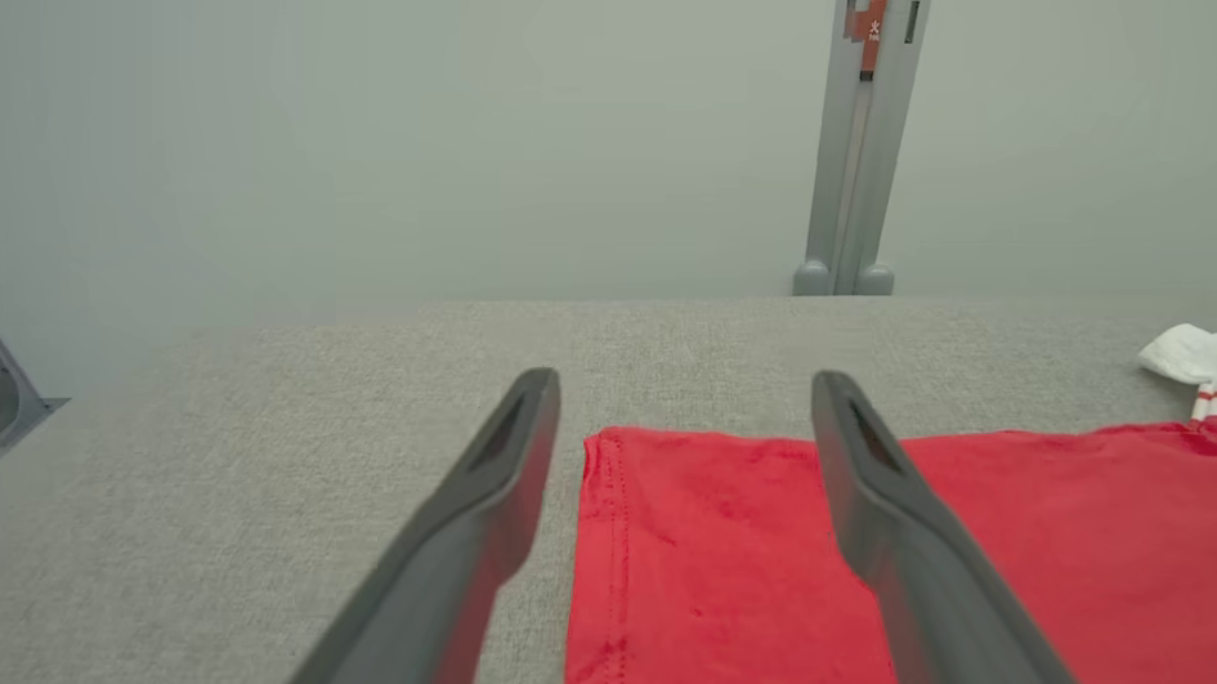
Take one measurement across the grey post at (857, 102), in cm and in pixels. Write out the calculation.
Real size: about 8.3 cm
Edge pixels: (823, 97), (909, 110)
Size in the image = sqrt((909 - 823)^2 + (110 - 97)^2) = 87 px
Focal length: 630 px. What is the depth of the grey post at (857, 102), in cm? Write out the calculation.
Depth = focal length * real size / size in the image = 630 * 8.3 / 87 = 60.1 cm
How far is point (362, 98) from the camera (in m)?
0.594
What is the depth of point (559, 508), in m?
0.243
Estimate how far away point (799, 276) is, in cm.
71.0
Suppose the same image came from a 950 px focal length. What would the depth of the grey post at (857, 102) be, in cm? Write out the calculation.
Depth = focal length * real size / size in the image = 950 * 8.3 / 87 = 90.6 cm
